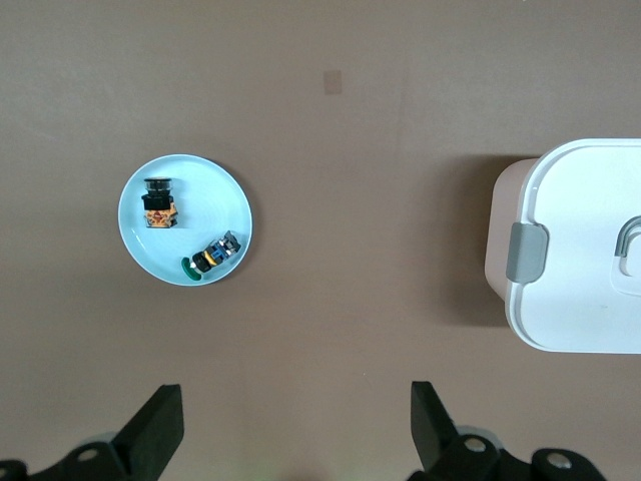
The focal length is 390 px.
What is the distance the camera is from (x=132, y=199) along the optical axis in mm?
537

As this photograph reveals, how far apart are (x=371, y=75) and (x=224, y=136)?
21.2cm

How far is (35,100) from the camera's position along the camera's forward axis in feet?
1.69

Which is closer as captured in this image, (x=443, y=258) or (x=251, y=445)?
(x=443, y=258)

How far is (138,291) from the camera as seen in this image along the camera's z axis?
57.7 cm

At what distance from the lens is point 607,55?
0.51 m

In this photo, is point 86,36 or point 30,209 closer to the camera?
point 86,36

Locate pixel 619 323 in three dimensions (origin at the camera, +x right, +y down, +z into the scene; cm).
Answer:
(32.7, 8.7, 42.5)

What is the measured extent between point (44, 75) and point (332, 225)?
0.43m

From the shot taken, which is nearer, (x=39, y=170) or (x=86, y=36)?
(x=86, y=36)

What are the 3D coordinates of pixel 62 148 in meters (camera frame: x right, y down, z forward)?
(-0.359, -0.132, 0.529)

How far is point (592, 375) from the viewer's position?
2.017 ft

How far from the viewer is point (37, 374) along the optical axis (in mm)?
607

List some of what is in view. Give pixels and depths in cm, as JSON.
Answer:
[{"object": "orange switch", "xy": [158, 205], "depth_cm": 51.5}]

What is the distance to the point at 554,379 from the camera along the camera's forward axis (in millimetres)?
616

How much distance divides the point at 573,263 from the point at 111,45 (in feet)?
2.02

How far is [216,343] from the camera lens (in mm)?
598

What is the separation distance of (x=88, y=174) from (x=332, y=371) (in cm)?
45.8
